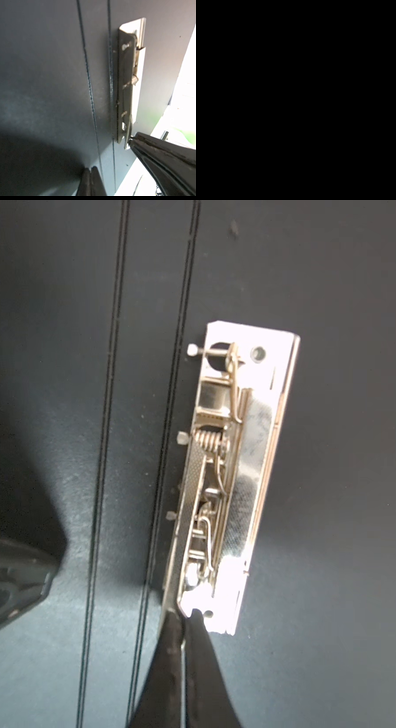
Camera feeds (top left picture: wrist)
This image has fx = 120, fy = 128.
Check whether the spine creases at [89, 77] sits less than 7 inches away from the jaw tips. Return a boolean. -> True
